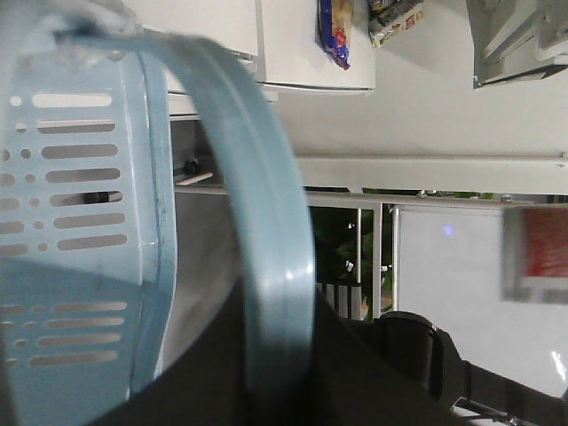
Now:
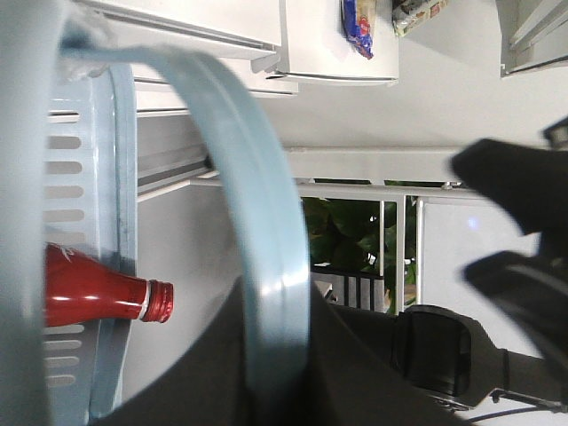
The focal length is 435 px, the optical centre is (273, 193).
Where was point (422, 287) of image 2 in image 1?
[398, 293]
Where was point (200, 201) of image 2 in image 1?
[178, 209]
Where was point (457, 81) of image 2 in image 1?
[431, 91]
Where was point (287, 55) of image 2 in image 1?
[263, 65]
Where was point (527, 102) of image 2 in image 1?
[498, 113]
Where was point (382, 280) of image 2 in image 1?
[359, 286]
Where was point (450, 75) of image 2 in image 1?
[425, 86]
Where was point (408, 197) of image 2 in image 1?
[385, 205]
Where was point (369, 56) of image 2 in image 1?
[346, 66]
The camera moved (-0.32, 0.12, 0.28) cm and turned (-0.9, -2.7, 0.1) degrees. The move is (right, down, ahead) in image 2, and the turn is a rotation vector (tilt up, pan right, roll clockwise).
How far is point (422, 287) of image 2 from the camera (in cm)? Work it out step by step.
Same point in image 1: (398, 293)
Lens distortion: small
With the camera's turn undone = (398, 293) rotated by (0.9, 2.7, -0.1) degrees = (420, 287)
Shift in x = 420 − 422 = -2 px, too small to triangulate
Depth ≈ 120.8 cm
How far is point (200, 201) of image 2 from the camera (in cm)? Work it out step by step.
Same point in image 1: (178, 209)
Lens distortion: small
With the camera's turn undone = (178, 209) rotated by (0.9, 2.7, -0.1) degrees = (199, 202)
Shift in x = 199 − 200 = -1 px, too small to triangulate
Depth ≈ 166.0 cm
